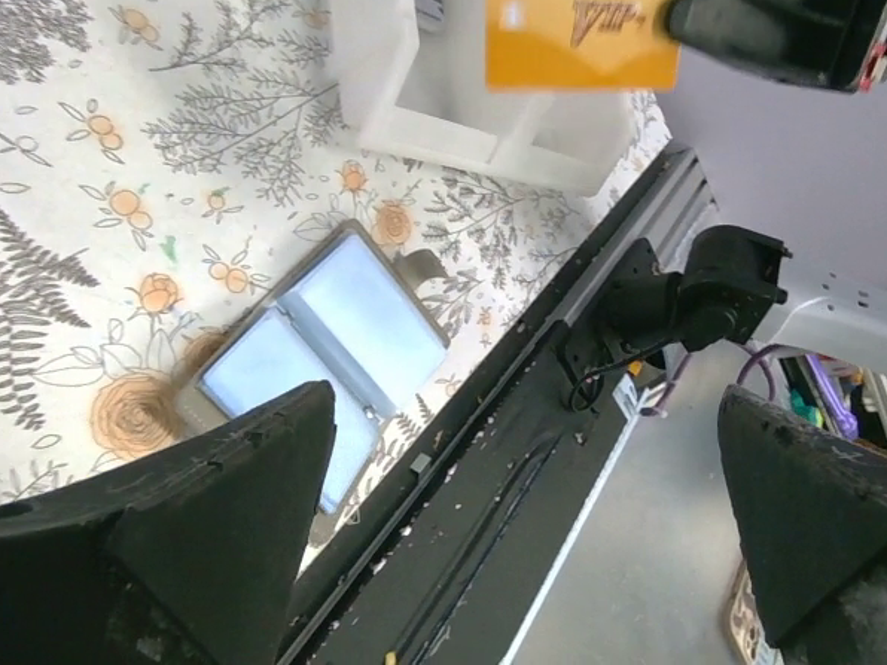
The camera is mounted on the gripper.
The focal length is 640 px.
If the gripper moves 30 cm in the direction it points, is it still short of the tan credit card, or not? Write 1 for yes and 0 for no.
0
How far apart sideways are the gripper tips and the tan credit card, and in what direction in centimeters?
1.9 to the right
